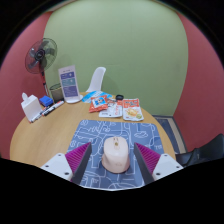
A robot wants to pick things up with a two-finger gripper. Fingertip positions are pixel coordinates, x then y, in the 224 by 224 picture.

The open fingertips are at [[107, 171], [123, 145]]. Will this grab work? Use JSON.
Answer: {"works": false, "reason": "finger_hits_object"}

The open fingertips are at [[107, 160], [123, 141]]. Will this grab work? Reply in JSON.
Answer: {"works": false, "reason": "too_narrow"}

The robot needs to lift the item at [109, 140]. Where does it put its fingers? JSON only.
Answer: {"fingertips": [[98, 155], [131, 152]]}

